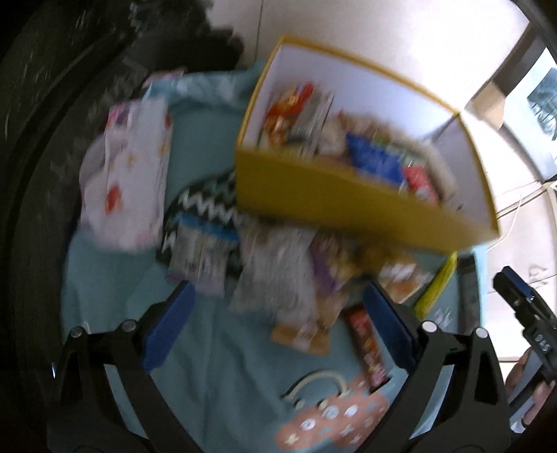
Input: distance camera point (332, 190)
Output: Approximately 15.5 centimetres
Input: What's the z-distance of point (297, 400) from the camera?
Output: Approximately 18.0 centimetres
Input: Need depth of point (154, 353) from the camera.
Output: Approximately 5.9 centimetres
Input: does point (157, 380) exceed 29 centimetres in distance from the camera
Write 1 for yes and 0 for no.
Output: 0
